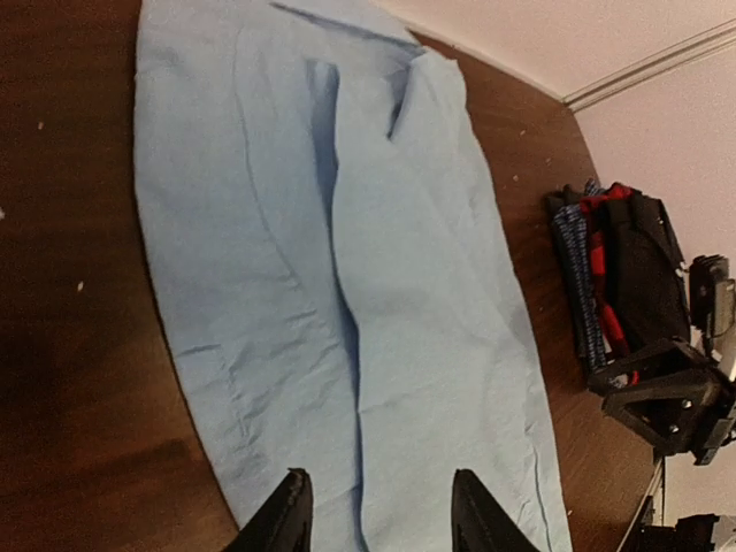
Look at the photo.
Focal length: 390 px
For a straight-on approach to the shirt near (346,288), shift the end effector 0.018 meters left and 0.007 meters up.
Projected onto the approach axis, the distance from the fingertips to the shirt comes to 0.114 meters.
